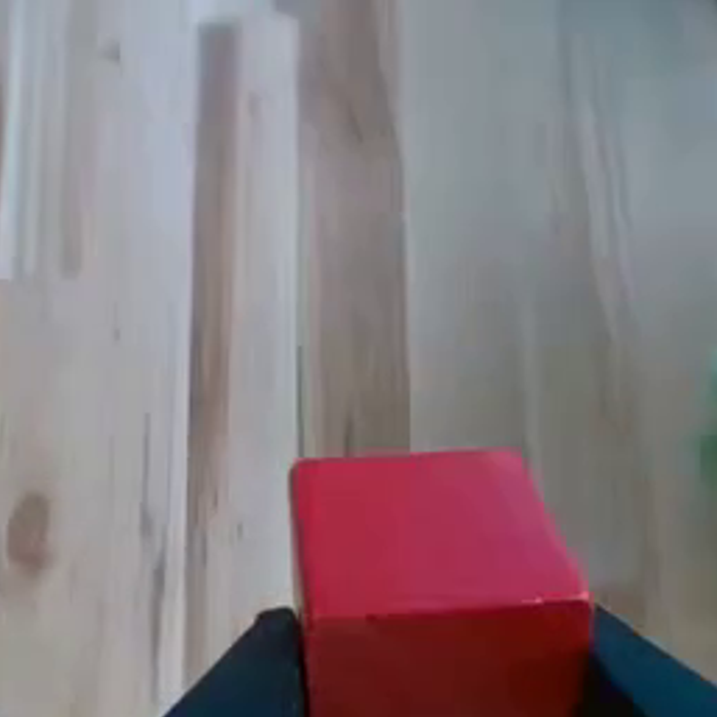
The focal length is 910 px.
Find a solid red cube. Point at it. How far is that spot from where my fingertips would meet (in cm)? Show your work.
Where the fingertips would meet: at (425, 645), depth ≈ 10.9 cm
Solid red cube: at (447, 612), depth ≈ 9.1 cm
Ahead = object depth - fingertip depth = 9.1 - 10.9 = -1.8 cm
Right of the fingertips ≈ 0.1 cm
Down from the fingertips ≈ -0.6 cm
Total distance = √(ahead² + right² + down²) = √((-1.8)² + 0.1² + (-0.6)²) = 1.9 cm
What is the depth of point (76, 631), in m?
0.352
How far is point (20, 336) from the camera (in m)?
0.378
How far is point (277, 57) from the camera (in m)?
0.386
